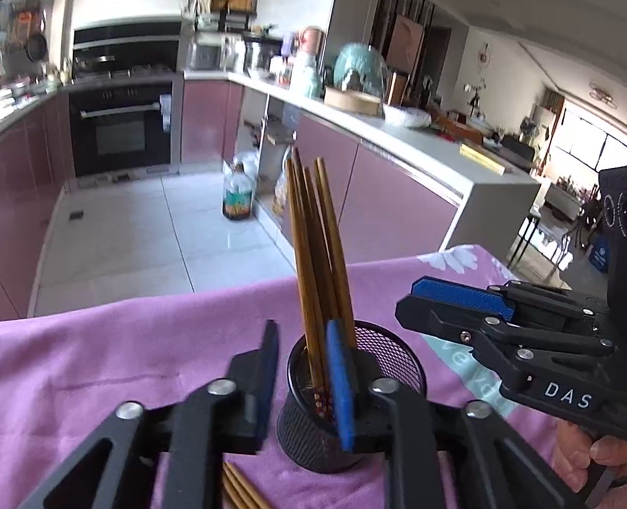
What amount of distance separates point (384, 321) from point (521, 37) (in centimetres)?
470.2

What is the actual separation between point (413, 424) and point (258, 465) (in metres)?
0.19

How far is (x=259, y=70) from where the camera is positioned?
1.58m

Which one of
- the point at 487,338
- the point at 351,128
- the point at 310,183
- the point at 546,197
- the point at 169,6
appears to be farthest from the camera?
the point at 546,197

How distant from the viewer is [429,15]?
9.059 feet

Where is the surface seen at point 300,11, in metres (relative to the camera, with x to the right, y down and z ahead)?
(-0.069, -1.522, 1.482)

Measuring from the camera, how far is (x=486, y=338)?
0.404ft

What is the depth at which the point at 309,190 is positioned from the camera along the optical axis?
0.582 ft

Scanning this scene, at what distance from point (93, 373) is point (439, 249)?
0.75 m

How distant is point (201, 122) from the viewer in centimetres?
192.7

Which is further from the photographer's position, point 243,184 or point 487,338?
point 243,184

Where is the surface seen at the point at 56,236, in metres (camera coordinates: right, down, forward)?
(-1.458, -0.097, 1.292)

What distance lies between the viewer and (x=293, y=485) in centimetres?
18.4

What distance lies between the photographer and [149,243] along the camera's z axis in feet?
4.75

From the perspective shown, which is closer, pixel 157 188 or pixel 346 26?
pixel 346 26

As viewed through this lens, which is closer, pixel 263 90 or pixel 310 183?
pixel 310 183

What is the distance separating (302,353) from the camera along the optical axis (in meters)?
0.18

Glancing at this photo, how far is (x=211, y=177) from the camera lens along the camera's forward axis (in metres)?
2.14

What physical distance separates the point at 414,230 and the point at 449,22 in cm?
408.4

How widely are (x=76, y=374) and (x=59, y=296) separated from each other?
1247mm

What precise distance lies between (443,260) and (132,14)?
2631 millimetres

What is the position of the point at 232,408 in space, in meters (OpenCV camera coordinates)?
(-0.021, 0.041, 0.072)

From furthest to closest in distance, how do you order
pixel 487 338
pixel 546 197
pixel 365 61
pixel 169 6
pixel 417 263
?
pixel 546 197 → pixel 169 6 → pixel 365 61 → pixel 417 263 → pixel 487 338
